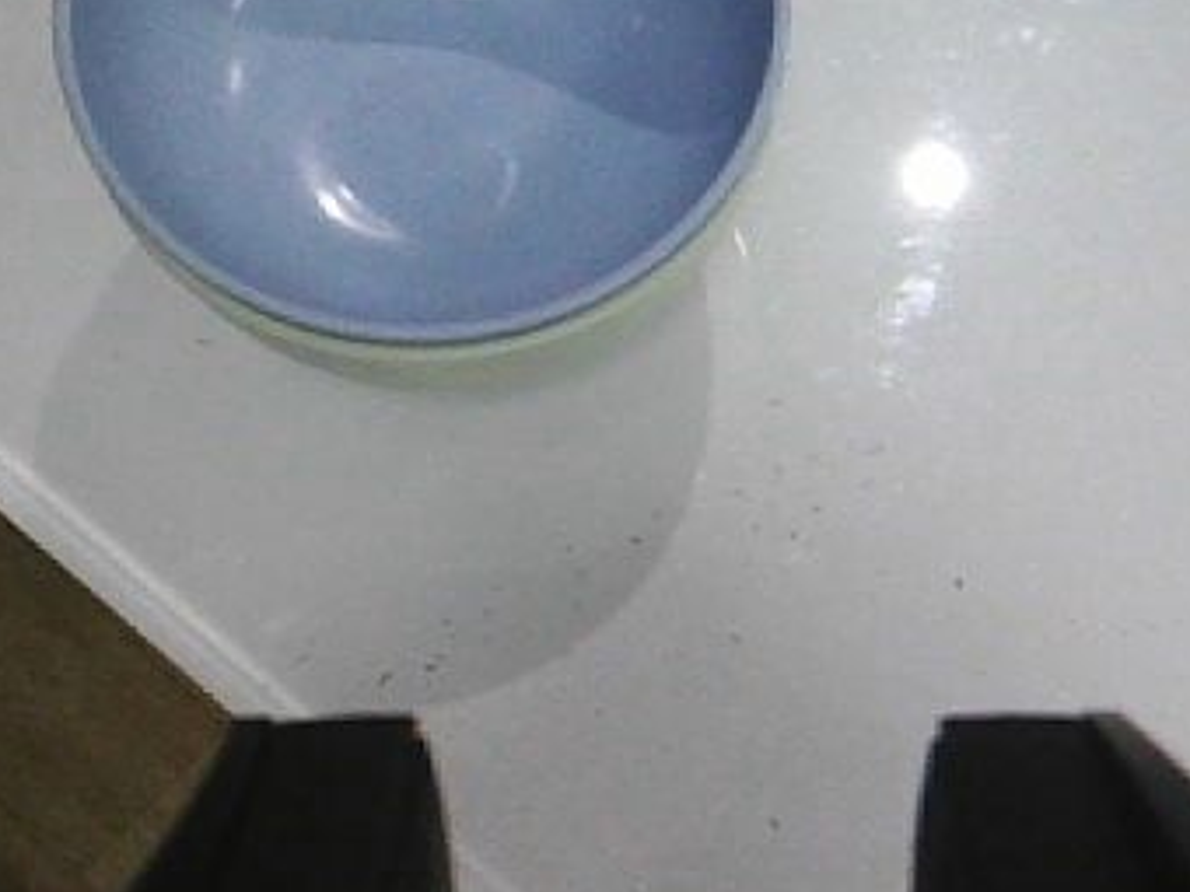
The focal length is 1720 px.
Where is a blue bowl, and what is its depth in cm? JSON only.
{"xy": [421, 1], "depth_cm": 38.2}
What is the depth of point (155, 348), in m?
0.372
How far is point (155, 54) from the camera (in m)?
0.345
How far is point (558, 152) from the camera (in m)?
0.373
